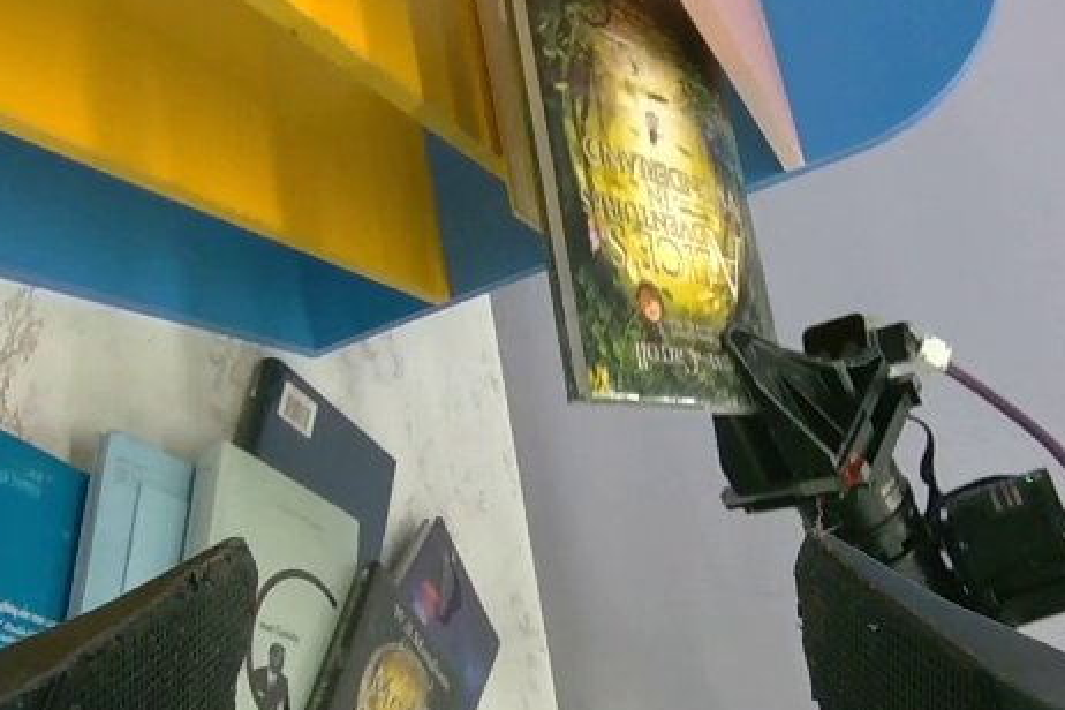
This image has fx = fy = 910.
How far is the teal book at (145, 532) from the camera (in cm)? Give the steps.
True span: about 5.7 cm
Endpoints: (83, 521), (183, 539)
Span in pixels = sqrt((183 - 83)^2 + (539 - 521)^2) = 102 px
Distance = focal length * true span / span in pixels = 910 * 5.7 / 102 = 50.9 cm
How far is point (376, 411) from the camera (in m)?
0.795
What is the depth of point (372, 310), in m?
0.698
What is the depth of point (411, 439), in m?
0.833
